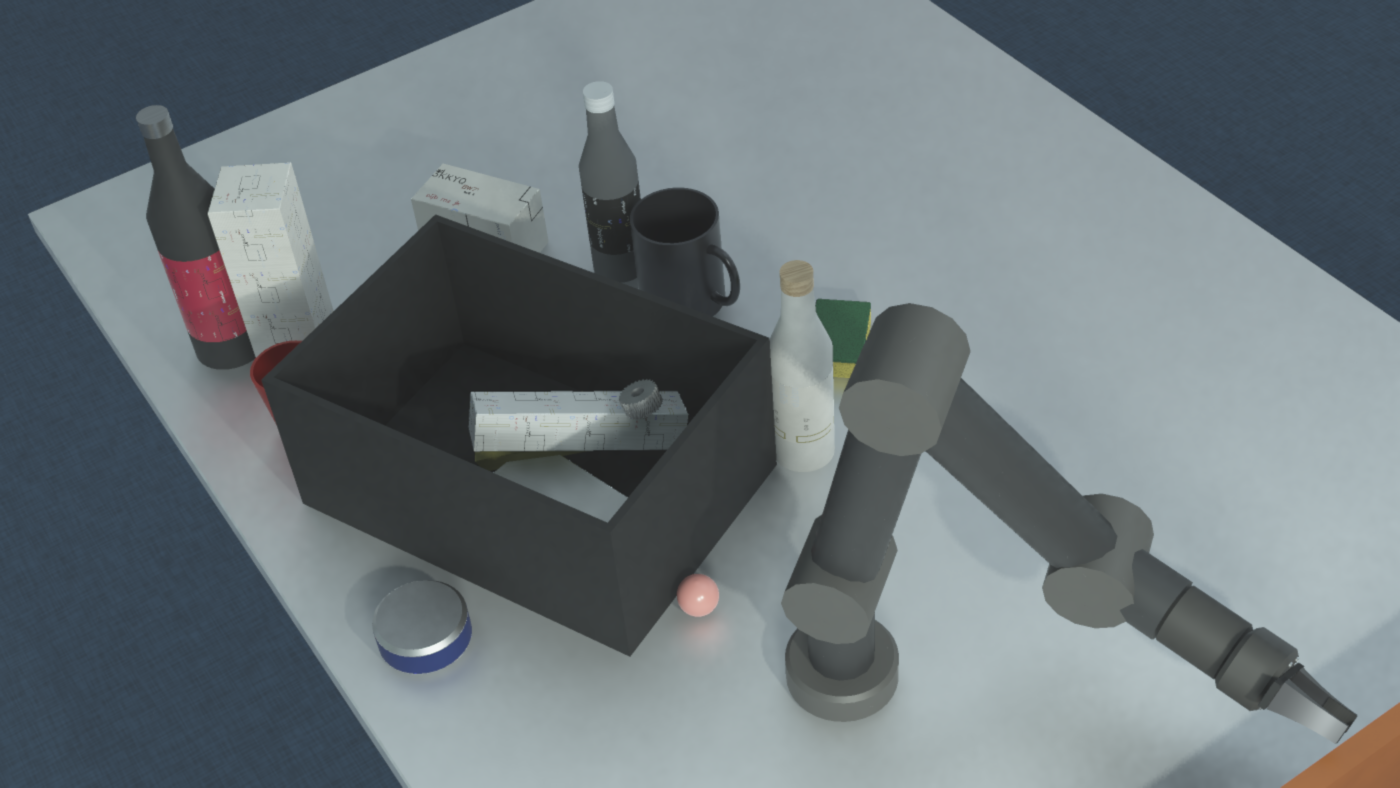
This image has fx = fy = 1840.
### what is distance of the box at <269, 253> to the camera
Answer in meters.
1.80 m

### which is deeper pixel <964, 405> or the ball at <697, 595>
The ball at <697, 595>

### Compare the depth of the bottle at <608, 186> and pixel <1243, 138>; which is closer to the camera?
The bottle at <608, 186>

### how much further back is pixel <1124, 27> compared to pixel <745, 265>
Answer in meters.
1.58 m

### In this picture, how far from the camera is the mug at <683, 262>? Answer in meters.
1.86 m

### how far is it the ball at <697, 595> to the box at <269, 253>
Answer in meters.
0.55 m

